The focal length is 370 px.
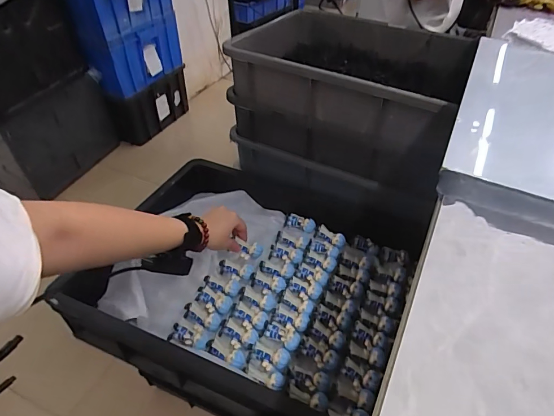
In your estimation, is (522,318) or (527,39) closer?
(522,318)

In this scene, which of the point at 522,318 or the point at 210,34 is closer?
the point at 522,318

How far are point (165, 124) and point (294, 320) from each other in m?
1.346

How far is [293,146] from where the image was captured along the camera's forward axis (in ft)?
2.417

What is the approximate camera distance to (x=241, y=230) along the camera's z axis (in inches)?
25.90

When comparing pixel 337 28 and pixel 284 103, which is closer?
pixel 284 103

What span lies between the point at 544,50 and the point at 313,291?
20.74 inches

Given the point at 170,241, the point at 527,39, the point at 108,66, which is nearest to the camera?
the point at 170,241

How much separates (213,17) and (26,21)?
86.3cm

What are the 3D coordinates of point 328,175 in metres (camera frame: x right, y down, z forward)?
(0.104, -0.063, 0.719)

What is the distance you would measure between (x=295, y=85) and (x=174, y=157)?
1.197 metres

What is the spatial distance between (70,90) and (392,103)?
4.033ft

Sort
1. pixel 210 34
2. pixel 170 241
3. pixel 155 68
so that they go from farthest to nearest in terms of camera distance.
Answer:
pixel 210 34 > pixel 155 68 > pixel 170 241

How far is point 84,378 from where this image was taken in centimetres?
92.8

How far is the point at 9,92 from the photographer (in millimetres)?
1185

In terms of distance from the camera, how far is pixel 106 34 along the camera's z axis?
127.2 cm

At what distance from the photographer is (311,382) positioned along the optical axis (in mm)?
502

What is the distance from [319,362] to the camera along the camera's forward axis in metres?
0.524

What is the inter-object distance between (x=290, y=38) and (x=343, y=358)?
77.1cm

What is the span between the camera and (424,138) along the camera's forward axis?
57.9 cm

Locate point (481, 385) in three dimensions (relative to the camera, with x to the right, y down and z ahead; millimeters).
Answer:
(116, 101, 197)

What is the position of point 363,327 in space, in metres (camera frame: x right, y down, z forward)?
(0.138, 0.189, 0.566)

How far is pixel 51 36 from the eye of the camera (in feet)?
4.046
